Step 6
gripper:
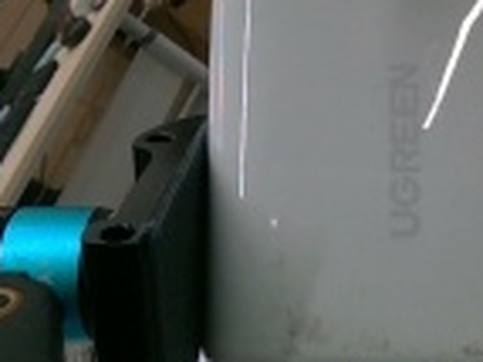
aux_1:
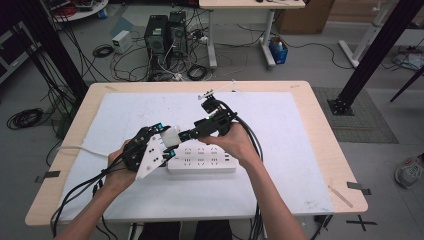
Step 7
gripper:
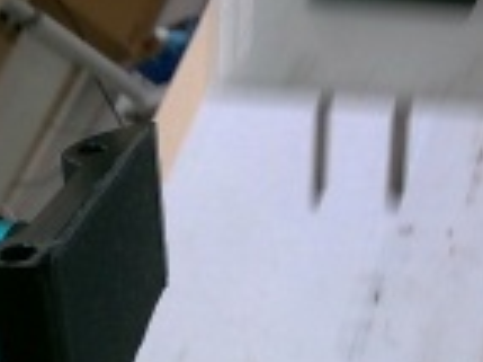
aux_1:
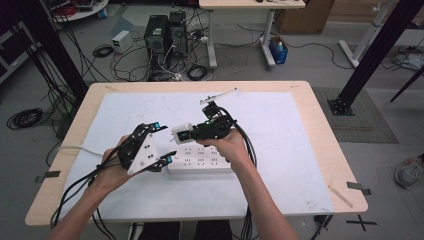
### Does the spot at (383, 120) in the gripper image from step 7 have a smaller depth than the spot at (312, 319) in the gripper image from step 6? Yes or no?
No.

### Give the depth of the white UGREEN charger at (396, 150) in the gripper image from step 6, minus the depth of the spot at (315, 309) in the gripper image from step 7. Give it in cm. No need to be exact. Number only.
-25

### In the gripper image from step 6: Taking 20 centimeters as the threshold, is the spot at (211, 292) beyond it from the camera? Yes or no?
No.

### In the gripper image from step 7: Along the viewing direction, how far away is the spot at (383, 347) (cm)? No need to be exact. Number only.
30

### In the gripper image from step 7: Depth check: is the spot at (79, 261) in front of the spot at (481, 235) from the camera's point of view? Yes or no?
Yes.

